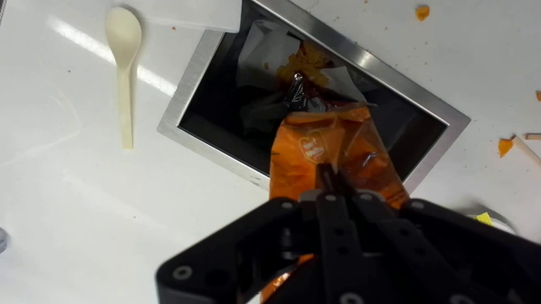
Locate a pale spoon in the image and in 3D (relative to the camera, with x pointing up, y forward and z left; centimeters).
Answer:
(124, 63), at (9.1, 31.6, 15.0)

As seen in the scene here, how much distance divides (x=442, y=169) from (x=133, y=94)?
35.1cm

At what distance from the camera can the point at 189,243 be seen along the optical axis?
0.390m

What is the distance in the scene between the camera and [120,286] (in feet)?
1.357

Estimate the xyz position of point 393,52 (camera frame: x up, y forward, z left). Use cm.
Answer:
(10.2, 31.2, -12.2)

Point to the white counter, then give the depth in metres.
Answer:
(96, 198), 0.374 metres

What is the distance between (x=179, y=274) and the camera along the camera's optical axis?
0.279ft

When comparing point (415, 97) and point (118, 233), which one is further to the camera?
point (118, 233)

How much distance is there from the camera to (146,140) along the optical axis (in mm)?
348

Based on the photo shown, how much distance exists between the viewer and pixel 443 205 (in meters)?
0.366

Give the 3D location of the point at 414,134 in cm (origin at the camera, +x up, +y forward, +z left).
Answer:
(2.0, 35.2, -16.2)

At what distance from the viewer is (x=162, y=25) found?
0.308m

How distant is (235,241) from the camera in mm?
99

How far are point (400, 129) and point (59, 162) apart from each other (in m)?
0.394

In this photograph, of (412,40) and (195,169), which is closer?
(412,40)

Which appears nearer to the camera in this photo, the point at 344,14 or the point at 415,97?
the point at 344,14

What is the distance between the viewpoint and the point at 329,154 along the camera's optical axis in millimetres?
163

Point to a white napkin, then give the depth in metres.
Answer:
(207, 14), 0.303 metres

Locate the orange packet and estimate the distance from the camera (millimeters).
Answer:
[296, 160], 168 millimeters

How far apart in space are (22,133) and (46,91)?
0.061 m

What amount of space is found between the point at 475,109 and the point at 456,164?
0.207 feet

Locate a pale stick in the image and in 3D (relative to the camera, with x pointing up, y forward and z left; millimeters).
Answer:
(527, 150), at (3, 341, -280)
